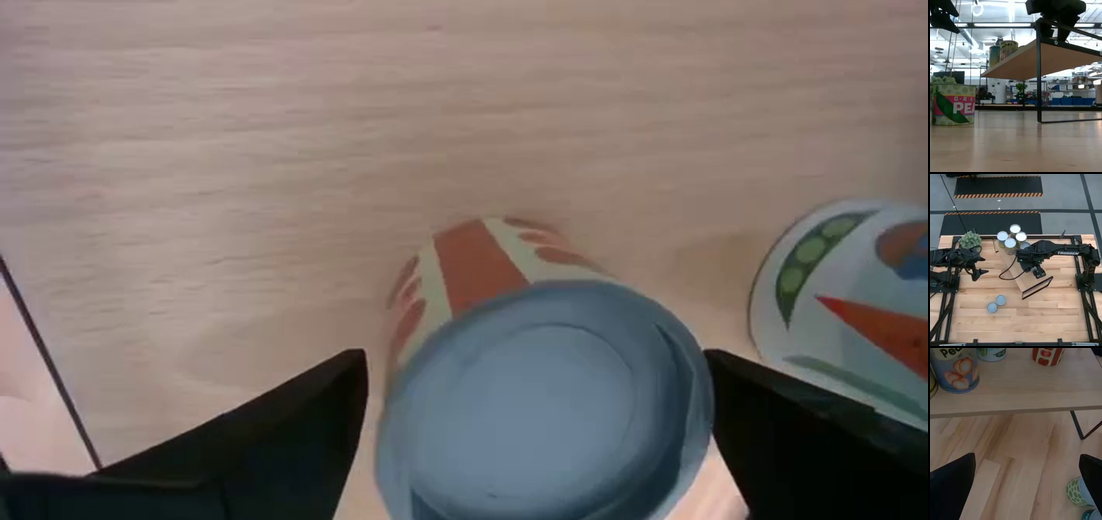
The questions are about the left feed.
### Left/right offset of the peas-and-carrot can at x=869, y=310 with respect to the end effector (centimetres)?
right 8.0 centimeters

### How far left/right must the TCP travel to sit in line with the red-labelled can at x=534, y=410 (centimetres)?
left 0.2 centimeters

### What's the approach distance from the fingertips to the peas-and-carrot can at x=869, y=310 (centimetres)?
roughly 1.4 centimeters

